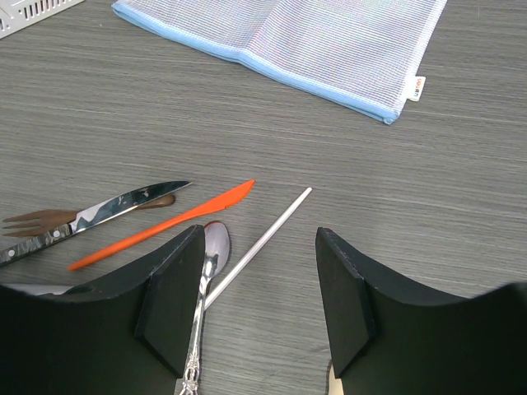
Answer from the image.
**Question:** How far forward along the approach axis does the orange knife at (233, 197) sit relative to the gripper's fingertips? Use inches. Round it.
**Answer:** 4 in

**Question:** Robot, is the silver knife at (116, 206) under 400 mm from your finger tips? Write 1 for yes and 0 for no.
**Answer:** 1

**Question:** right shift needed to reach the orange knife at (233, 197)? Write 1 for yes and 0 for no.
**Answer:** 0

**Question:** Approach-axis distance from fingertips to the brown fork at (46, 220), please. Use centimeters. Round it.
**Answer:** 10 cm

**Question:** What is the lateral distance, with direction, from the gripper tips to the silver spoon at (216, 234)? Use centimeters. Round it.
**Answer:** 4 cm to the left

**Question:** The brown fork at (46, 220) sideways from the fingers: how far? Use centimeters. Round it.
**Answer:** 21 cm to the left

